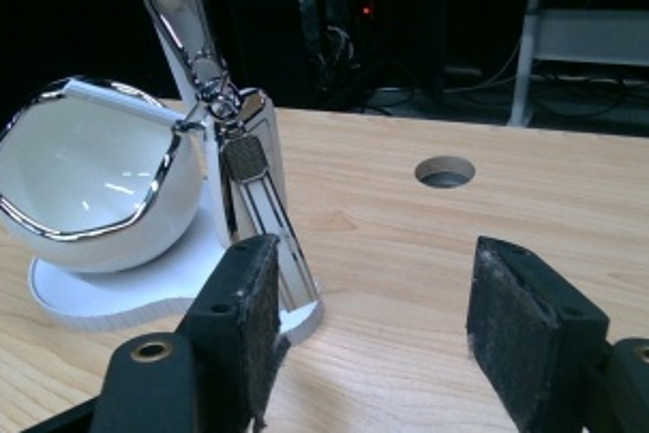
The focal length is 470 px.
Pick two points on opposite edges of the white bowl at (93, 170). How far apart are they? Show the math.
Actual size ≈ 13.5 cm
Edges: (7, 125), (186, 230)
Apparent size = √((186 - 7)² + (230 - 125)²) = 208 px
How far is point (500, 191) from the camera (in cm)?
36.3
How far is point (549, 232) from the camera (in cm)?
32.2
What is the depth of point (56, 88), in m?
0.297
